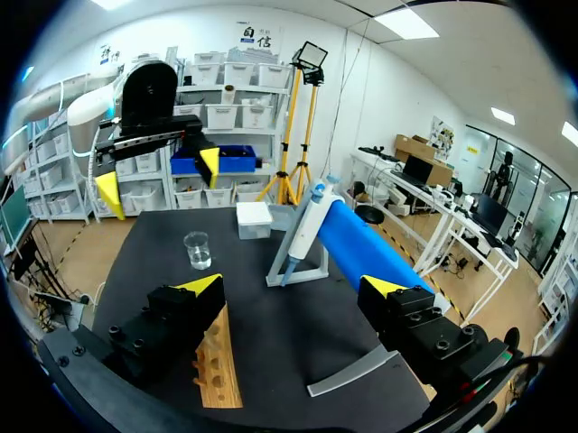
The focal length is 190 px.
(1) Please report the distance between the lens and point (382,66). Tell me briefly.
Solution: 2.07 m or so.
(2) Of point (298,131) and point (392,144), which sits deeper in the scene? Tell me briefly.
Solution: Point (392,144).
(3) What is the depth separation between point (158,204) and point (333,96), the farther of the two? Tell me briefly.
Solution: My estimate is 0.44 m.
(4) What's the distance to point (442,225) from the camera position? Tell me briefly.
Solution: That's 1.27 m.
